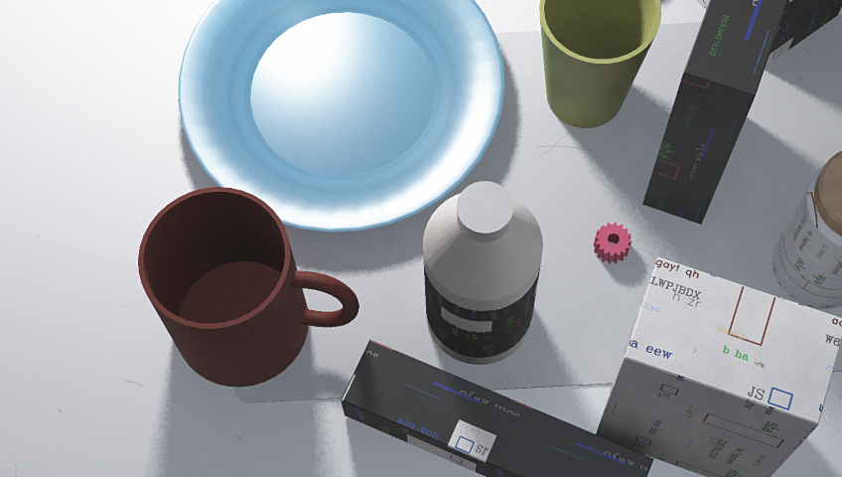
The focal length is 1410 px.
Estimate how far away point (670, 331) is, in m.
0.72
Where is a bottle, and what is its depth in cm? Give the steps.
Position in the image: (481, 273)
Opposite edges: (424, 272), (538, 272)
Span in the image = 538 − 424 = 114 px
Real span ≈ 6.4 cm
Depth = focal length × real span ÷ span in the image = 1410 × 6.4 ÷ 114 = 79.2 cm
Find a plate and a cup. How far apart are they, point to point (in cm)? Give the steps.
Plate: pixel (342, 103), depth ≈ 95.7 cm
Cup: pixel (599, 37), depth ≈ 94.0 cm
Gap in the image plane ≈ 17.8 cm
Depth gap = 95.7 − 94.0 = 1.7 cm
Distance = √(gap in the image plane² + depth gap²) = √(17.8² + 1.7²) = 17.9 cm
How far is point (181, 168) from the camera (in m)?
0.95
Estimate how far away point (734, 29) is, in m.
0.77
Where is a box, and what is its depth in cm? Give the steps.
Position in the image: (712, 103)
Opposite edges: (678, 89), (747, 113)
Span in the image = √((747 − 678)² + (113 − 89)²) = 73 px
Real span ≈ 4.0 cm
Depth = focal length × real span ÷ span in the image = 1410 × 4.0 ÷ 73 = 77.3 cm
